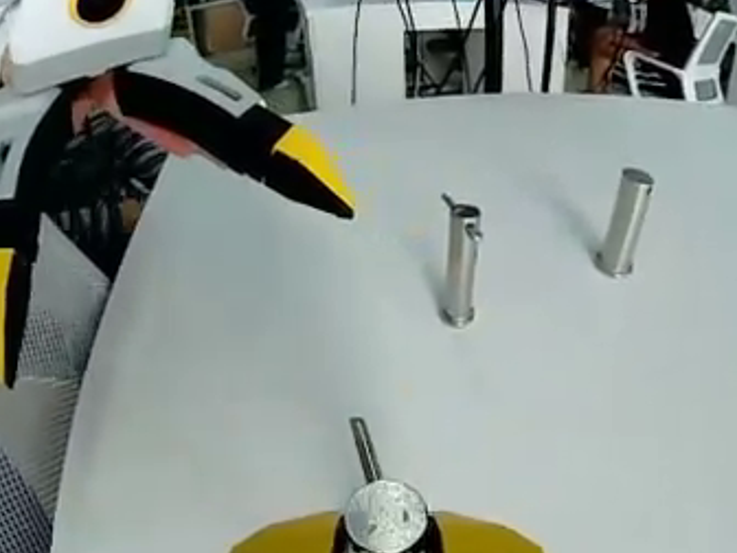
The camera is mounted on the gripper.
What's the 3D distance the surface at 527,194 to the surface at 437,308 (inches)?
5.9 inches
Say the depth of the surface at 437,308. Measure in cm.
24.5 centimeters
